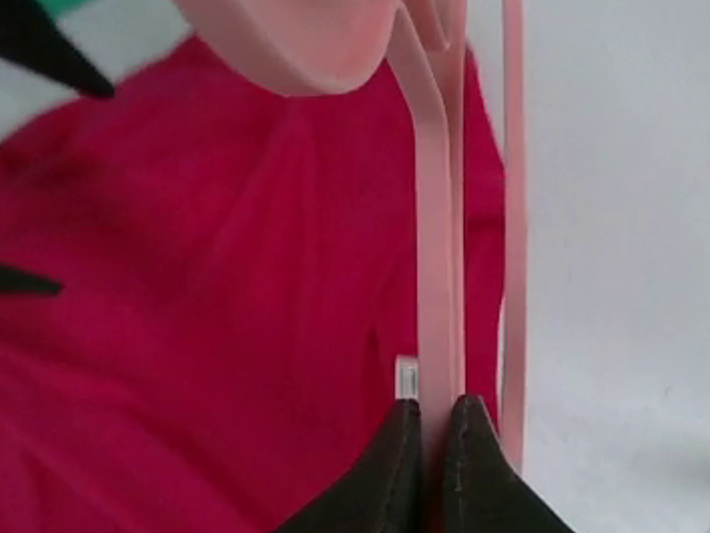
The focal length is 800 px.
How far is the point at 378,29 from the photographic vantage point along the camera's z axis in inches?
4.28

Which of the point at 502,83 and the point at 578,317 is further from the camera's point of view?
the point at 502,83

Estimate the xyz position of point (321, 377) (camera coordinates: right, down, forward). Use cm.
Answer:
(-1.7, 5.9, 42.5)

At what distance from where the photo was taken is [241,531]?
0.39m

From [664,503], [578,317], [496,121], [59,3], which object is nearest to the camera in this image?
[664,503]

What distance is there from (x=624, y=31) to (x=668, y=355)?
21.3 centimetres

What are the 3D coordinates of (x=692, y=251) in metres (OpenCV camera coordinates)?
(0.198, -0.009, 0.444)

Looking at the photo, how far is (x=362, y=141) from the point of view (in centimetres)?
45.9

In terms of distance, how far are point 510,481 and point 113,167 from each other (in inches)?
15.01

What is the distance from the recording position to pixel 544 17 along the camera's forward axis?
50.3 centimetres

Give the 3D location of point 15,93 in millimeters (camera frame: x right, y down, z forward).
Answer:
(-200, -102, 510)

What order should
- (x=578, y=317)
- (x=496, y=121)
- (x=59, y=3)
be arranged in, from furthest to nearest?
(x=59, y=3), (x=496, y=121), (x=578, y=317)

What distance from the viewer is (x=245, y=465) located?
0.41 metres

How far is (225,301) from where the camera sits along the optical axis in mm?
435

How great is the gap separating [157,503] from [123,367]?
0.07 meters

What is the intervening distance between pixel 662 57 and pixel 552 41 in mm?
71

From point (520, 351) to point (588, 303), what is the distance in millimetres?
50

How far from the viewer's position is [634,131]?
1.548 ft

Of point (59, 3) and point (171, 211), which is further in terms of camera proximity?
point (59, 3)

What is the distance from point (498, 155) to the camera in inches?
17.82

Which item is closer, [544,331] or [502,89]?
[544,331]

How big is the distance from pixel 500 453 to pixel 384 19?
6.3cm

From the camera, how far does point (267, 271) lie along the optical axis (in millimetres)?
439
